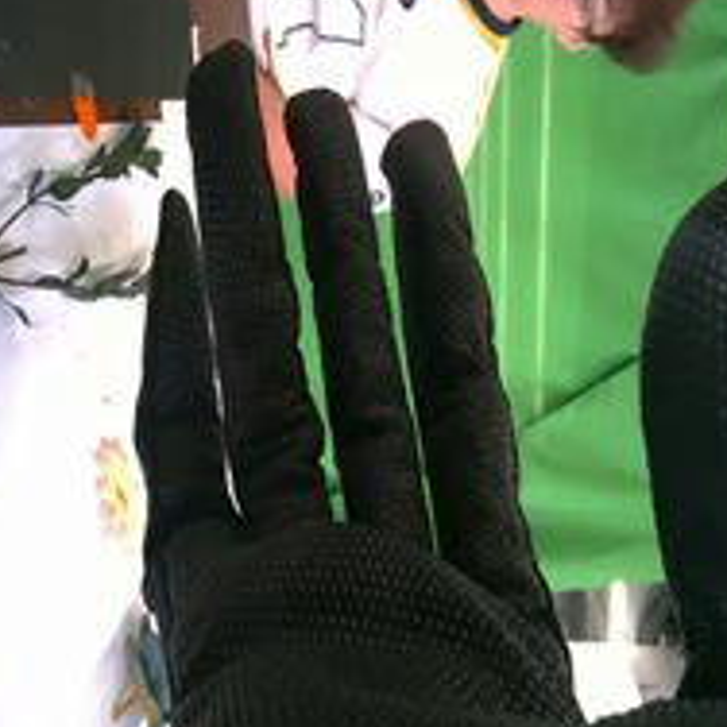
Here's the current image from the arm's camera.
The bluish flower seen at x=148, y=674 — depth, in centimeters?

24.5 centimeters.

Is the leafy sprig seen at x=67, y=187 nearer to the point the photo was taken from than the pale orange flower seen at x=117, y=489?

Yes.

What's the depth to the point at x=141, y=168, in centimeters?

24.7 centimeters.

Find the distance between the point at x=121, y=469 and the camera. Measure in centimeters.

23.2 centimeters.

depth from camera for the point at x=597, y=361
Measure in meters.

1.138 meters.

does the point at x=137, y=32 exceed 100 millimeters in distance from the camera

Yes.

